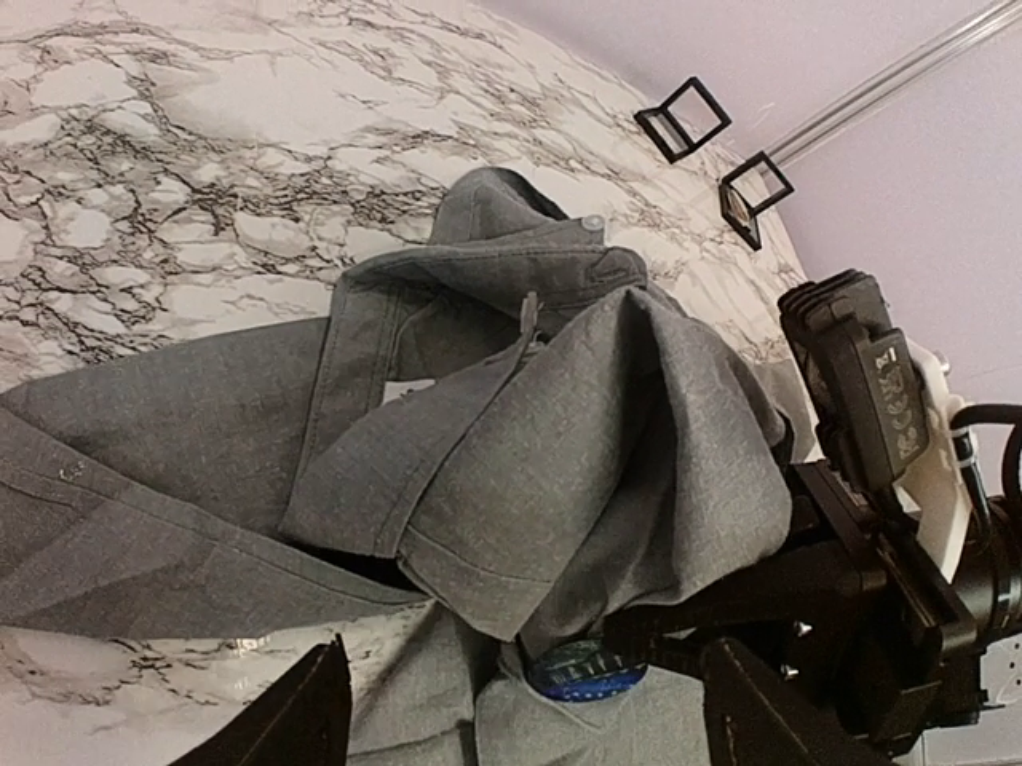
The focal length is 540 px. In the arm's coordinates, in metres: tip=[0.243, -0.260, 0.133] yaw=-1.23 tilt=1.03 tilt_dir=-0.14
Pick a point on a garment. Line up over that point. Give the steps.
Garment: pixel (572, 469)
Spot straight below the gripper: (331, 643)
Gap right in the picture ~ 0.032 m
Gap up in the picture ~ 0.051 m
Picture right, in the arm's axes = (cos(yaw), sin(yaw)) = (cos(-1.23), sin(-1.23)) = (0.334, -0.942)
Picture up, in the arm's axes = (-sin(yaw), cos(yaw)) = (0.942, 0.334)
Move = gap right * picture right + gap up * picture up = 0.032 * (0.334, -0.942) + 0.051 * (0.942, 0.334) = (0.059, -0.013) m
Goal = tip + move = (0.243, -0.260) + (0.059, -0.013) = (0.302, -0.273) m
Distance to move = sqrt(0.059**2 + (-0.013)**2) = 0.060 m
Lined up before the move (within 0.02 m)? 0.060 >= 0.02, so no
